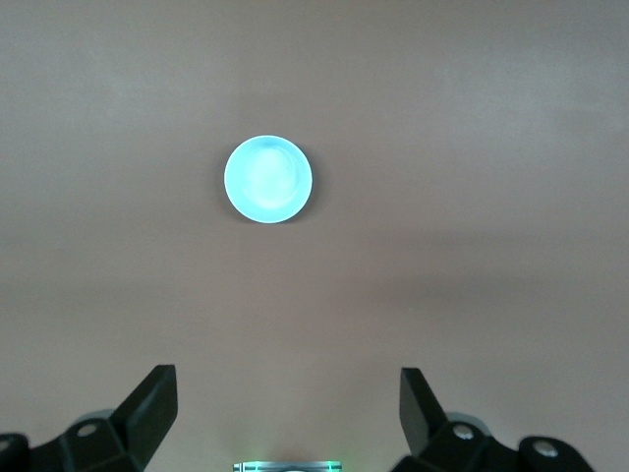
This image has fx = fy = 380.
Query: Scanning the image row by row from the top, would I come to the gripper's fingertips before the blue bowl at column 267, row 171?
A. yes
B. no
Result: B. no
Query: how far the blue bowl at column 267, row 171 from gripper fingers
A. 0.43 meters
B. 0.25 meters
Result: A. 0.43 meters
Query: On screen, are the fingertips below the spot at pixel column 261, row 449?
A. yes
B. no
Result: B. no
